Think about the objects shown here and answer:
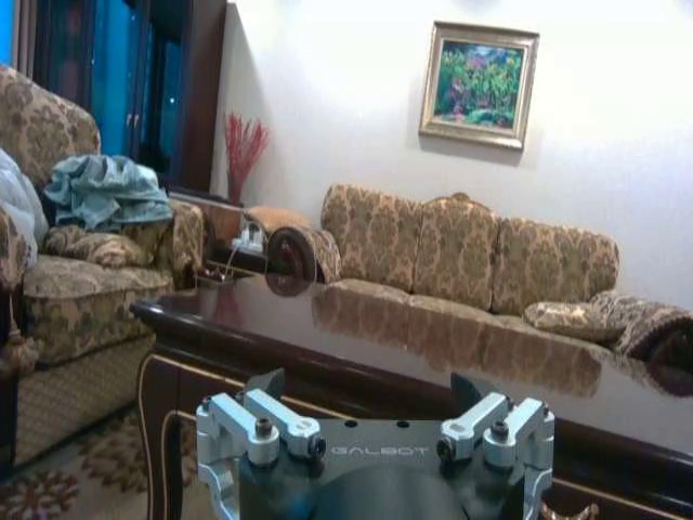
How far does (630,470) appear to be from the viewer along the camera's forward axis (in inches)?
25.70

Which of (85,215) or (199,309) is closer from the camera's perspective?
(199,309)

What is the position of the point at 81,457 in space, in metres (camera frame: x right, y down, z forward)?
(-0.907, 0.494, 1.173)

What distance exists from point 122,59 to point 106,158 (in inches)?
70.89

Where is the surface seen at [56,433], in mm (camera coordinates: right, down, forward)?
(-955, 418, 1132)

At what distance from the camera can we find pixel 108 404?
4.318 ft

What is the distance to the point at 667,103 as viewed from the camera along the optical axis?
242.9 centimetres

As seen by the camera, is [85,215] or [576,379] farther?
[85,215]

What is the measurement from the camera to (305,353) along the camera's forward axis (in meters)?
0.77

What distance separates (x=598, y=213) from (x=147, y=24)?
3.60m

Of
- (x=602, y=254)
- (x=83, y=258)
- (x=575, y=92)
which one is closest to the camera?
(x=83, y=258)

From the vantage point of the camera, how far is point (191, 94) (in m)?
2.76

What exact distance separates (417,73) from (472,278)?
4.244ft

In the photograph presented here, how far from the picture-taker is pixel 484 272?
237.2 cm

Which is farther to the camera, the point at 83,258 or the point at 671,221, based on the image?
the point at 671,221

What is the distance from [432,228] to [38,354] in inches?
83.54

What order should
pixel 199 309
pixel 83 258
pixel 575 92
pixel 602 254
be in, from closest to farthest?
1. pixel 199 309
2. pixel 83 258
3. pixel 602 254
4. pixel 575 92

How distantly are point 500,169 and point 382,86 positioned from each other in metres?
1.04

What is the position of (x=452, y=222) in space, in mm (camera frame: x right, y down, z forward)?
(707, -210, 2452)

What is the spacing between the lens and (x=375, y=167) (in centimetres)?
283.8

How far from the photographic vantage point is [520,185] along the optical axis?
263.0cm

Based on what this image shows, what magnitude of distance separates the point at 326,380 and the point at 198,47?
274.8 centimetres

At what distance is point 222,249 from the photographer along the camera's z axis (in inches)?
87.61
